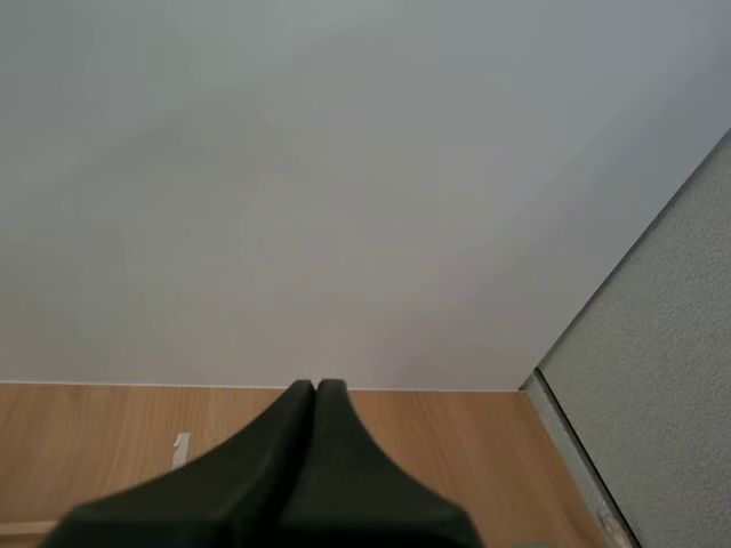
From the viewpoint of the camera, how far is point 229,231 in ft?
1.20

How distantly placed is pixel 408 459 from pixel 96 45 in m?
0.45

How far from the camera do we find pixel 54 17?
25.0cm

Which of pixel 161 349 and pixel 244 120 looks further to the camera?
pixel 161 349

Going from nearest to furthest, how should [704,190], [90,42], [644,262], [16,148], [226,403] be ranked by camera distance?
[90,42], [16,148], [704,190], [644,262], [226,403]

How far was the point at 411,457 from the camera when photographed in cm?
48.7

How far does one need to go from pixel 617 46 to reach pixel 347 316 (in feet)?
1.05

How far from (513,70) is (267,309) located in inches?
11.61

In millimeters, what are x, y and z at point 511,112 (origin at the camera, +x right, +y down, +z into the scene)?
(107, -125, 330)

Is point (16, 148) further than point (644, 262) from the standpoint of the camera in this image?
No

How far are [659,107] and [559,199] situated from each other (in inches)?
3.93

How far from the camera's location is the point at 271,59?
0.28 metres

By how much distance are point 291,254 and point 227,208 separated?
0.07 meters

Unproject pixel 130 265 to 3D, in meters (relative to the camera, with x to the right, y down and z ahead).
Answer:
(-0.202, -0.011, 0.374)

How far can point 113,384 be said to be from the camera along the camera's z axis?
18.62 inches

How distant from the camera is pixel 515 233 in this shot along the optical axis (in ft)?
1.36

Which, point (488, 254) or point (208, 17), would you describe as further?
point (488, 254)

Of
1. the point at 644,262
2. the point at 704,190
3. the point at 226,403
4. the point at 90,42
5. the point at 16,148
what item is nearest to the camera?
the point at 90,42

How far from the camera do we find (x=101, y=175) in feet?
1.04

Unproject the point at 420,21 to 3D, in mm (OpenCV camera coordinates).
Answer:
(33, -164, 279)

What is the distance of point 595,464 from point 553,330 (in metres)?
0.15

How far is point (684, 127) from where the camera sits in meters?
0.36

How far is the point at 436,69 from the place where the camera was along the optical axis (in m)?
0.30
